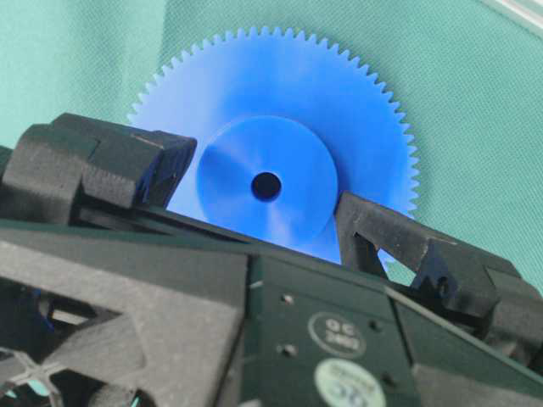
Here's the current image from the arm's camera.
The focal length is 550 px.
How far from the surface at column 320, row 186 is the surface at column 299, row 36? [inches]
Answer: 2.0 inches
Determine the distance from the gear @ column 280, row 161 to the surface at column 356, row 290. [inches]
If it isn't there, say N/A.
Answer: 3.5 inches
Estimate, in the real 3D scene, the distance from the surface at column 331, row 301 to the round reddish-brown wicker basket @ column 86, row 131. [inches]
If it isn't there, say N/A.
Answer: N/A
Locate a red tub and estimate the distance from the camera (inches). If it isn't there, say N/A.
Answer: N/A
